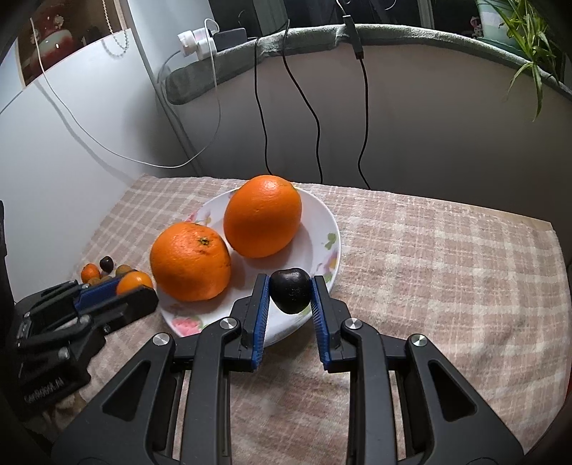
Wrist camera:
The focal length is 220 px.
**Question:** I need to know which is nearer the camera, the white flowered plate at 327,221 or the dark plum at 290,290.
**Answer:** dark plum

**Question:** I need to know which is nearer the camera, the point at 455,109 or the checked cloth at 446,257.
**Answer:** checked cloth at 446,257

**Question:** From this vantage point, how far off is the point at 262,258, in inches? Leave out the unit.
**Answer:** 8.3

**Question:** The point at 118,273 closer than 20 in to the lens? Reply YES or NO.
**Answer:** YES

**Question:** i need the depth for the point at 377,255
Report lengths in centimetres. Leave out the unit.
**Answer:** 19.1

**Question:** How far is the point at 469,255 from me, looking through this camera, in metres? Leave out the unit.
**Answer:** 0.160

